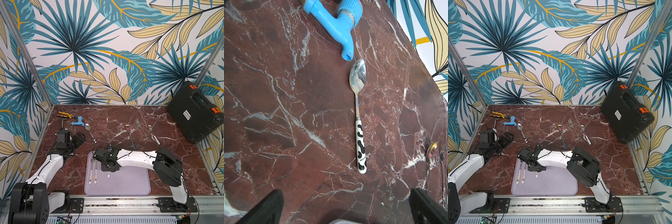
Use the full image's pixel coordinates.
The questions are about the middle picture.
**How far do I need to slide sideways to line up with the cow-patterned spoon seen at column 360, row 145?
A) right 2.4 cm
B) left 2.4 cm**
A)

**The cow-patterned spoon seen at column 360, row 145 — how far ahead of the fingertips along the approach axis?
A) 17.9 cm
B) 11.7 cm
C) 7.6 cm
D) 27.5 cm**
B)

